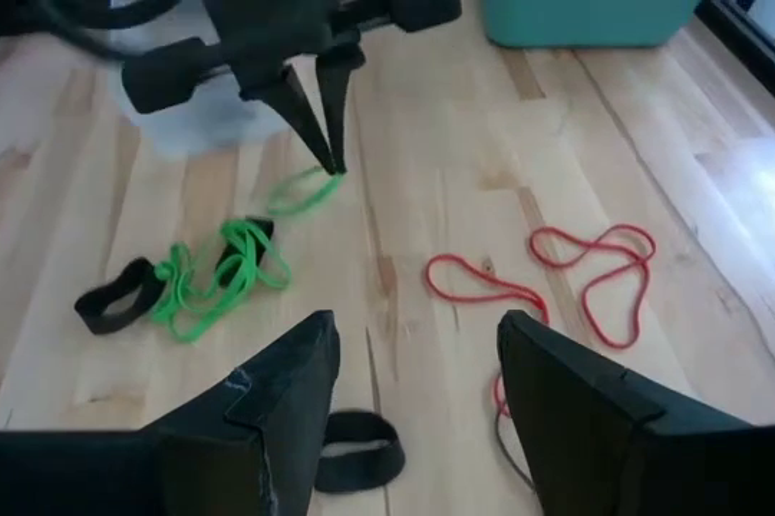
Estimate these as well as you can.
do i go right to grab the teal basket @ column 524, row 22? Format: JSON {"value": true}
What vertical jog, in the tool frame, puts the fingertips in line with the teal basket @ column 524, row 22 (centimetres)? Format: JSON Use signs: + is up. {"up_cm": 10.3}
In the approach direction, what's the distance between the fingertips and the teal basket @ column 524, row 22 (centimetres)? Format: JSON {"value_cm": 36.3}
